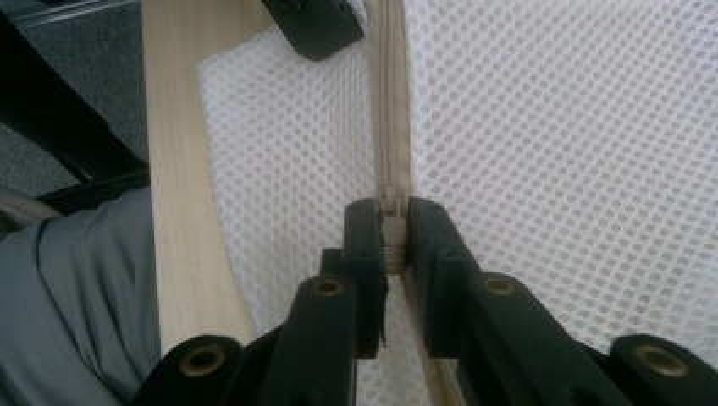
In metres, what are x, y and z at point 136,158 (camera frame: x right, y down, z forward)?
(-0.229, -0.046, 0.378)

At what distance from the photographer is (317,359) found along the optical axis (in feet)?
0.167

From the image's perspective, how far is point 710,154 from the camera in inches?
5.10

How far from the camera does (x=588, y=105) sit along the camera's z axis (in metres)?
0.136

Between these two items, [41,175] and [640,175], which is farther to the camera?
[41,175]

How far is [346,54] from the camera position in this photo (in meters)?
0.138

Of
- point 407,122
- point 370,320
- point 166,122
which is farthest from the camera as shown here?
point 166,122

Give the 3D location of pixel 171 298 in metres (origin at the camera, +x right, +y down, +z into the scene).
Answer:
(-0.070, 0.036, 0.138)

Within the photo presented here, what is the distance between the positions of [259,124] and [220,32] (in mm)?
62

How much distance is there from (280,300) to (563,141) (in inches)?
4.59

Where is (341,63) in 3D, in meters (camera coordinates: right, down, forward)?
(-0.007, -0.053, 0.139)

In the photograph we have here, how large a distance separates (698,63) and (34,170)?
1200mm

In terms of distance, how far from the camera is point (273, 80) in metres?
0.148

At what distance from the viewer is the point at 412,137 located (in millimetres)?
107

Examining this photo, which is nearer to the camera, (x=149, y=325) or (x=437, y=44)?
(x=437, y=44)

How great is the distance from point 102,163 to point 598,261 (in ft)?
1.322

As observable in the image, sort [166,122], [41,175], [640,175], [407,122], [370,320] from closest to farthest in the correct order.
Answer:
1. [370,320]
2. [407,122]
3. [640,175]
4. [166,122]
5. [41,175]

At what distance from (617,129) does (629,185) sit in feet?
0.071

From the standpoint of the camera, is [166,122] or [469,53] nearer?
[469,53]

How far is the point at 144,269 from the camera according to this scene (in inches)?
7.78

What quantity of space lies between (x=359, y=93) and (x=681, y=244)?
0.386 feet

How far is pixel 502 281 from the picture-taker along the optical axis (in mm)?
69

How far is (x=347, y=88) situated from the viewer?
13.6cm
